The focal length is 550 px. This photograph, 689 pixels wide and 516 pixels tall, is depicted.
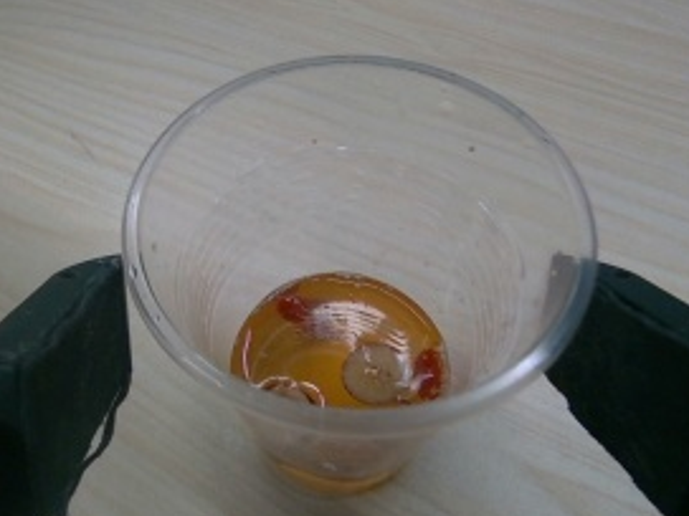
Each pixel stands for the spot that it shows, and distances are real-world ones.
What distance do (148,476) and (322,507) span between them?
49mm

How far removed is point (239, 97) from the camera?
113 millimetres

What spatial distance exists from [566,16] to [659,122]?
78mm

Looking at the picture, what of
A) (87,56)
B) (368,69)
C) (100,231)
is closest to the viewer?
(368,69)

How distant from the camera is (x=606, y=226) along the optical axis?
205mm

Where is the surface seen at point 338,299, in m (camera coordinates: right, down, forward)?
(-0.002, 0.009, 0.121)

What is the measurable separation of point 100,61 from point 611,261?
9.19 inches

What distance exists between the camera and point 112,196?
8.03 inches

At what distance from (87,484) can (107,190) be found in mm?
109

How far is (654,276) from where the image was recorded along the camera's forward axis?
0.636ft

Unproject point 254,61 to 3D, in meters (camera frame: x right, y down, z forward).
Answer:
(-0.042, -0.092, 0.252)

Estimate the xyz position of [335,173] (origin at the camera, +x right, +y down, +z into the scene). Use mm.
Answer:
(-2, -21, 134)

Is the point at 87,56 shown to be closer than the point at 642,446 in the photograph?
No

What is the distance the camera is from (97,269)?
84 millimetres

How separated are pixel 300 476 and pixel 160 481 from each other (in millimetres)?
39

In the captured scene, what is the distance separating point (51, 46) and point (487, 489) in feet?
0.878

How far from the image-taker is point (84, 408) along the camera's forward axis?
0.251 feet

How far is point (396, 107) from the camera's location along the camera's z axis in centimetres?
12.1

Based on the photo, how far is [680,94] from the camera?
0.247 meters

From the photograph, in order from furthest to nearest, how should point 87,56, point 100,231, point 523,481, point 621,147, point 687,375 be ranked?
point 87,56
point 621,147
point 100,231
point 523,481
point 687,375

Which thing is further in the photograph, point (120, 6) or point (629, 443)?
point (120, 6)

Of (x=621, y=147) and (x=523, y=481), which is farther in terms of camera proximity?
(x=621, y=147)

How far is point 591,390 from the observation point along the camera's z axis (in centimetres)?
8.9
